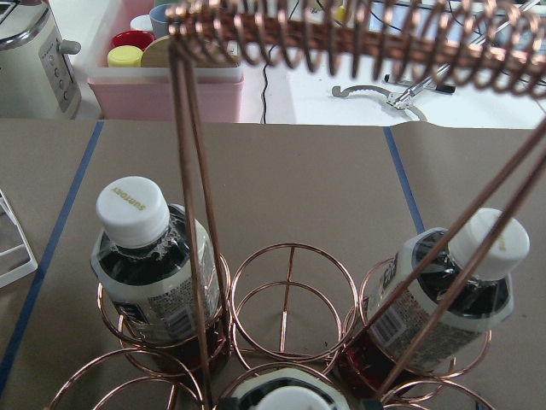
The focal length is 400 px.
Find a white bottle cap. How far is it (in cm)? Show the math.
Pixel: (131, 205)
Endpoints: (118, 179), (148, 243)
Size in the image = sqrt((148 - 118)^2 + (243 - 179)^2) = 71 px
True size ≈ 3.3 cm
Depth = focal length * true size / size in the image = 400 * 3.3 / 71 = 18.6 cm
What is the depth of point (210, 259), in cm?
23.7
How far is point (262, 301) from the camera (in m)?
0.388
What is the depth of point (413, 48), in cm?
8.1
